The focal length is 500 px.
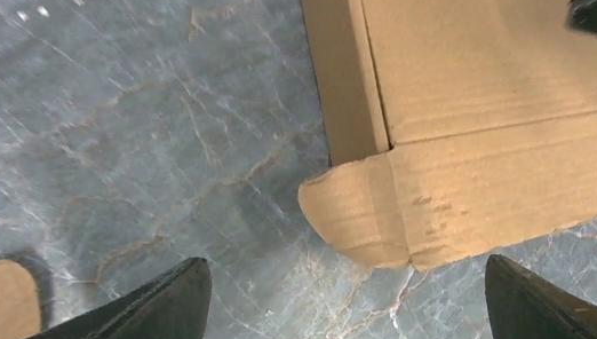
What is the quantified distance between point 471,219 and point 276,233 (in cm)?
8.8

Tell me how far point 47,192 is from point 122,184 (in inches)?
1.07

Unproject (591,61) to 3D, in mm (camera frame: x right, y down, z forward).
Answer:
(143, -53, 230)

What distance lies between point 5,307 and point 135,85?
0.319ft

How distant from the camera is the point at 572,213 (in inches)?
8.43

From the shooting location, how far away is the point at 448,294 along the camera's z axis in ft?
0.834

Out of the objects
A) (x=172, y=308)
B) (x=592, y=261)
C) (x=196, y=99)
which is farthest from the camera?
(x=592, y=261)

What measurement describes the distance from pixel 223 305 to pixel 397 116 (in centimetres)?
11.0

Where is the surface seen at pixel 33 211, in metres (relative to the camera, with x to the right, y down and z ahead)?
(-0.101, 0.017, 0.200)

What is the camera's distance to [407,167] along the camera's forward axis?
0.191 m

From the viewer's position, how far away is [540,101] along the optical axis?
21.6cm

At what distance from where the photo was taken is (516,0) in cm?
22.1

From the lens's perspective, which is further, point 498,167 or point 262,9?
point 262,9

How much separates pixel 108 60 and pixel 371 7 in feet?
0.358

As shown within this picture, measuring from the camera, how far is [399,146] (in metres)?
0.190

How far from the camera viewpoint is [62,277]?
0.201 metres

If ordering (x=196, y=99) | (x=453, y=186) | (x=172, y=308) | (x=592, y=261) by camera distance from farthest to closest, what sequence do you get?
(x=592, y=261) > (x=196, y=99) > (x=453, y=186) > (x=172, y=308)

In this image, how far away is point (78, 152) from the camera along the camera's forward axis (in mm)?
207

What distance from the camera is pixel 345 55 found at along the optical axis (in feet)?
0.669

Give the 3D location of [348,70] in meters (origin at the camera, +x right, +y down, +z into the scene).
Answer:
(0.021, -0.040, 0.205)

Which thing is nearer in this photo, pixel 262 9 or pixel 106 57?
pixel 106 57

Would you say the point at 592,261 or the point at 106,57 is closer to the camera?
the point at 106,57

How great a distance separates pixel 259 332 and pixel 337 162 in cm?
8.5
